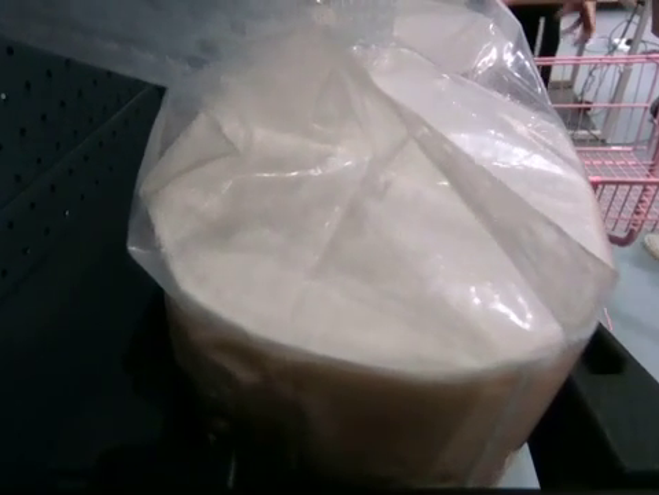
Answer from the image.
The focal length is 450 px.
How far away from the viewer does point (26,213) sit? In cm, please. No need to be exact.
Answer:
Close to 34 cm.
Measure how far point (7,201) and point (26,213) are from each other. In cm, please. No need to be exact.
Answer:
Roughly 2 cm.
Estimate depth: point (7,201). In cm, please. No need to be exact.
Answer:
I'd say 32 cm.
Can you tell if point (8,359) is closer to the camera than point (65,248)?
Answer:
Yep
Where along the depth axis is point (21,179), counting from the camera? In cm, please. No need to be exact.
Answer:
Looks like 33 cm.
